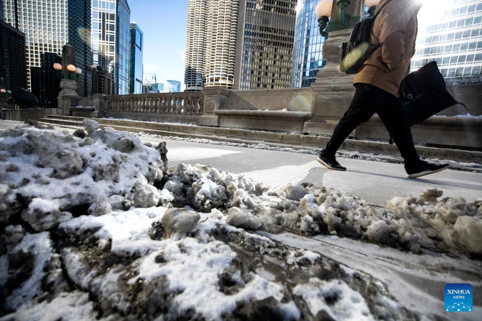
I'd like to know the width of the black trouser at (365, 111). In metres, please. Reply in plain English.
The black trouser at (365, 111) is roughly 0.443 m across.

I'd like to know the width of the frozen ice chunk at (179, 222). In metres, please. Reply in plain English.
The frozen ice chunk at (179, 222) is roughly 0.129 m across.

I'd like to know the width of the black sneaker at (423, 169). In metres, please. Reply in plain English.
The black sneaker at (423, 169) is roughly 0.099 m across.

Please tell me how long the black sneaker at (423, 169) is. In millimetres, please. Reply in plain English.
The object referred to as the black sneaker at (423, 169) is roughly 284 mm long.

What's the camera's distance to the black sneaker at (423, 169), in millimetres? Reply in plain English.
Relative to the camera, the black sneaker at (423, 169) sits at a depth of 1739 mm.

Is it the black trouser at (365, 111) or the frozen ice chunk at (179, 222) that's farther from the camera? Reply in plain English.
Between the black trouser at (365, 111) and the frozen ice chunk at (179, 222), the greater distance from the camera belongs to the black trouser.

